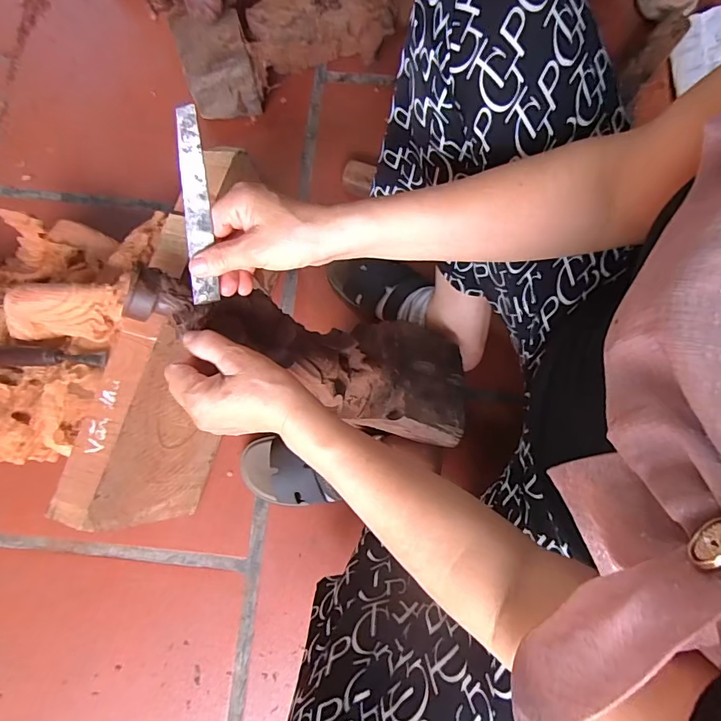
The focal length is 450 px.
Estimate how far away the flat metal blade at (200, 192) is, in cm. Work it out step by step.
Endpoints: (186, 104), (206, 303)
Actual span ≈ 14.8 cm
Span in the image = √((206 − 186)² + (303 − 104)²) = 200 px
Depth = focal length × actual span ÷ span in the image = 450 × 14.8 ÷ 200 = 33.3 cm
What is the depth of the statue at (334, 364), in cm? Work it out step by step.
Endpoints: (124, 313), (464, 394)
Actual span ≈ 36.0 cm
Span in the image = √((464 − 124)² + (394 − 313)²) = 350 px
Depth = focal length × actual span ÷ span in the image = 450 × 36.0 ÷ 350 = 46.3 cm
